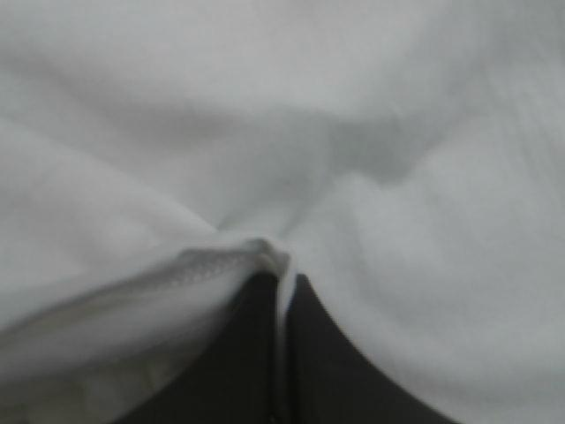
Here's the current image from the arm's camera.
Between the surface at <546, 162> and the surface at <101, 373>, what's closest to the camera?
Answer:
It looks like the surface at <101, 373> is nearer.
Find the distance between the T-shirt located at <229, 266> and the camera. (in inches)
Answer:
Its depth is about 4.6 in.
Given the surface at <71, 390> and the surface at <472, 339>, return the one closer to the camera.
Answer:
The surface at <71, 390>, by the look of it.
